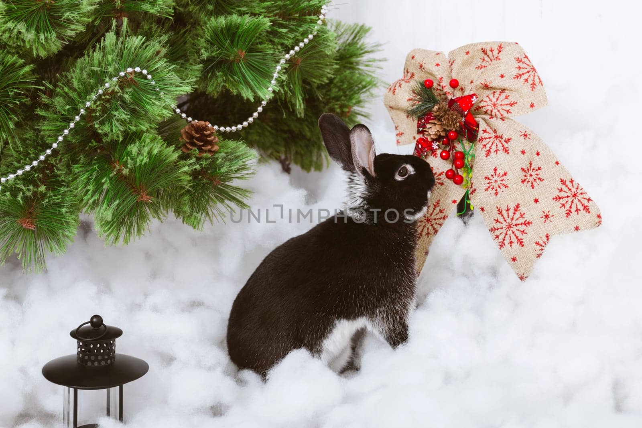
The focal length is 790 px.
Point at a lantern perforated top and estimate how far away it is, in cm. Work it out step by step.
Location: (95, 360)
Edge pixels: (42, 368), (144, 361)
Apparent size = √((144 − 42)² + (368 − 361)²) = 102 px
Physical size ≈ 10.3 cm
Distance = focal length × physical size / apparent size = 790 × 10.3 / 102 = 79.8 cm
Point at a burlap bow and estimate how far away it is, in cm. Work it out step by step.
Location: (500, 151)
Edge pixels: (442, 53), (542, 251)
Apparent size = √((542 − 442)² + (251 − 53)²) = 222 px
Physical size ≈ 25.1 cm
Distance = focal length × physical size / apparent size = 790 × 25.1 / 222 = 89.3 cm
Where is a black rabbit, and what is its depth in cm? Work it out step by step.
Location: (339, 264)
Edge pixels: (264, 373), (410, 156)
Apparent size = √((410 − 264)² + (373 − 156)²) = 262 px
Physical size ≈ 29.3 cm
Distance = focal length × physical size / apparent size = 790 × 29.3 / 262 = 88.3 cm
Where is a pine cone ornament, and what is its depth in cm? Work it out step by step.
Location: (199, 138)
Edge pixels: (180, 129), (218, 147)
Apparent size = √((218 − 180)² + (147 − 129)²) = 42 px
Physical size ≈ 4.7 cm
Distance = focal length × physical size / apparent size = 790 × 4.7 / 42 = 88.4 cm
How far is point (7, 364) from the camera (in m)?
0.88
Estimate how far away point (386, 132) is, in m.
1.09
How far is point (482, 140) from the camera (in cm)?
89.7
